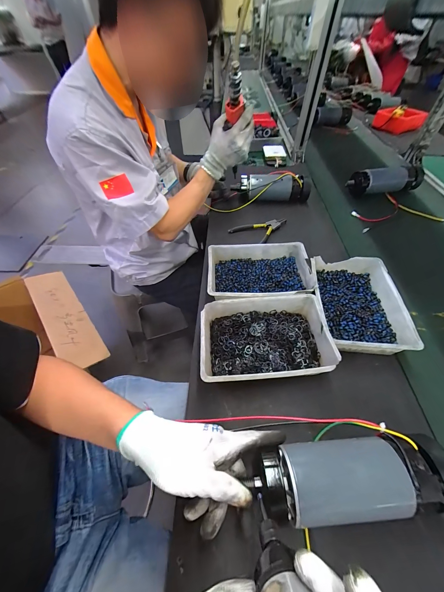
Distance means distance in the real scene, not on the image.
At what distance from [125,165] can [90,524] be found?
643mm

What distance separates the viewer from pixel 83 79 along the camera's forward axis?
0.452 metres

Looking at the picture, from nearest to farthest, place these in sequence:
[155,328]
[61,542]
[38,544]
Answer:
[38,544], [61,542], [155,328]

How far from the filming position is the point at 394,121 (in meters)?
1.140

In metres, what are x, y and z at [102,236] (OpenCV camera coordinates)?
(-0.359, -0.179, 0.685)

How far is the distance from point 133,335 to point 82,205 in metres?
0.619

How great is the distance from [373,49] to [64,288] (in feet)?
7.716

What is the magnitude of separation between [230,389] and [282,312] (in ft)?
0.552

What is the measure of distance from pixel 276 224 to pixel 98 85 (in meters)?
0.481

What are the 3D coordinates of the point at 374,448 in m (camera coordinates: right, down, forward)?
(0.172, 0.172, 0.256)

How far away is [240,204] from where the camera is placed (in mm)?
701

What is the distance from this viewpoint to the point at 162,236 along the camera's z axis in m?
0.587

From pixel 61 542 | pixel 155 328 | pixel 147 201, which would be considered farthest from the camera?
pixel 155 328

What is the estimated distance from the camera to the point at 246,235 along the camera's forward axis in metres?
0.625

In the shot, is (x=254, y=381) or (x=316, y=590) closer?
(x=316, y=590)

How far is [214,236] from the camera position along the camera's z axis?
24.85 inches

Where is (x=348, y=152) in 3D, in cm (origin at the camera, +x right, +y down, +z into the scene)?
(63.8, -72.5, 115.3)

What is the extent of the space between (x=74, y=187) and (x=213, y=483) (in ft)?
2.109

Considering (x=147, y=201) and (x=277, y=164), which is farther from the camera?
(x=277, y=164)

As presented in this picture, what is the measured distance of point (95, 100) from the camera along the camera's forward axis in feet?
1.481

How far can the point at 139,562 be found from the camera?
0.363 m

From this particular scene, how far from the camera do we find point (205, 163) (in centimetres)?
54.2
